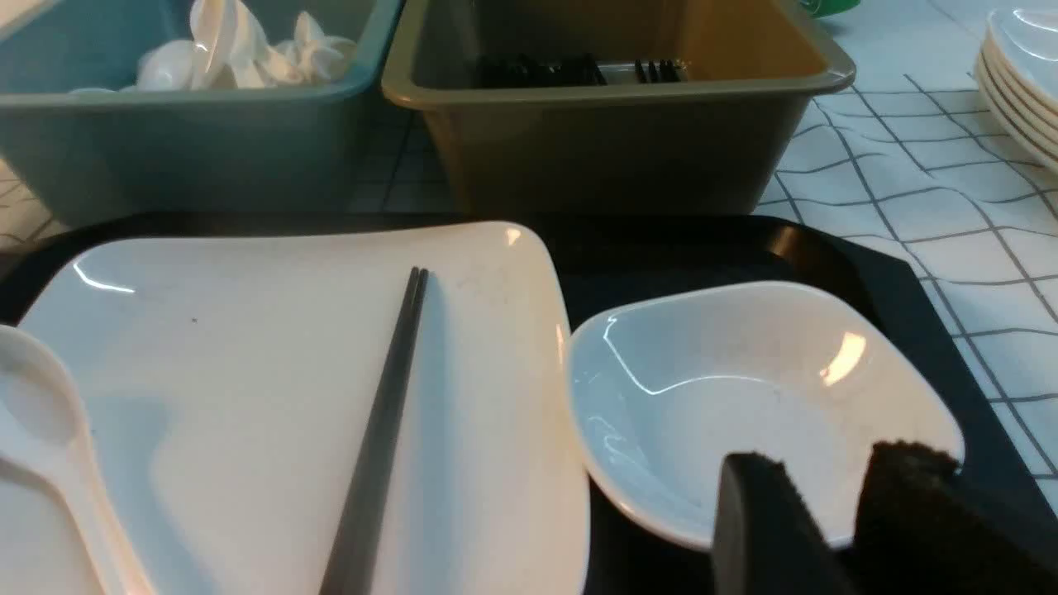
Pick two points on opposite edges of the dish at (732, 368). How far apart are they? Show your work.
Physical span ≈ 13.0 cm
Edge pixels: (584, 452), (932, 389)
Span in the image = sqrt((932 - 584)^2 + (452 - 389)^2) = 354 px
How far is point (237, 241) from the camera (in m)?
0.40
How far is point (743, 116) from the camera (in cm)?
37.8
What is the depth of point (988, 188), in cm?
45.9
